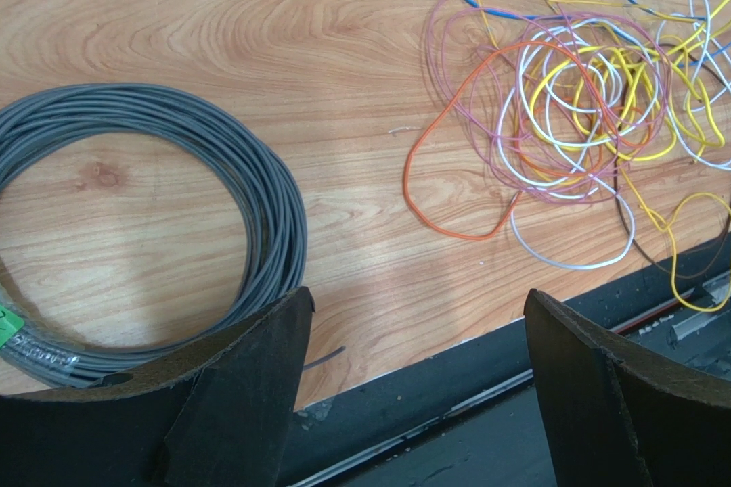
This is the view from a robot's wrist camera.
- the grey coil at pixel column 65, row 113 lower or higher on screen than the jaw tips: higher
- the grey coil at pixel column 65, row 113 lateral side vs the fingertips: left
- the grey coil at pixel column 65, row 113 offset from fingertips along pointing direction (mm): 56
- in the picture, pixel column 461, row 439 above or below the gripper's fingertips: below
